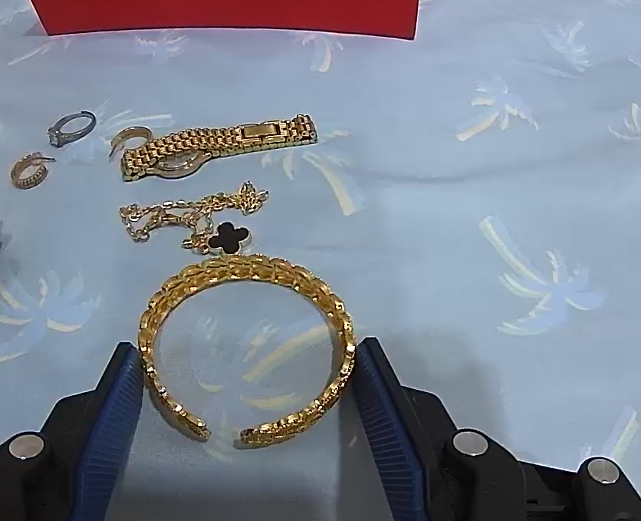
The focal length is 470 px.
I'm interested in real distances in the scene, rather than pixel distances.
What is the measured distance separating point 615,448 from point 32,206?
22.4 cm

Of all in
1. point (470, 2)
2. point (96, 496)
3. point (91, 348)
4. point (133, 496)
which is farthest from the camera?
point (470, 2)

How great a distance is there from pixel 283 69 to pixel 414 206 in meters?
0.10

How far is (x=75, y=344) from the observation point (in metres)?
0.13

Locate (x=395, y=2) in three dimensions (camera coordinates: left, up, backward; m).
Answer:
(-0.043, 0.132, -0.219)

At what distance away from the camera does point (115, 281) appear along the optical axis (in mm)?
145

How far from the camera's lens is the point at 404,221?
0.16 meters

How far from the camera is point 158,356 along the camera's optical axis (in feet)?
0.43

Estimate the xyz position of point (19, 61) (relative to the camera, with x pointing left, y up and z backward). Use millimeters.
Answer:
(186, 126, -235)

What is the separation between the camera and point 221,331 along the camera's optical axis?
0.448 ft

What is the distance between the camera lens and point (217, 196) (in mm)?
166

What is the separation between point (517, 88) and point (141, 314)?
0.662 feet

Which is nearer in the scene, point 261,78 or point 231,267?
point 231,267

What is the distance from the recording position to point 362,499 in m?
0.11

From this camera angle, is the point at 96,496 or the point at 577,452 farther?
the point at 577,452

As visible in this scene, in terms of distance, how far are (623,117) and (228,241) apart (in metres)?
0.21

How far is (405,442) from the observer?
0.276ft
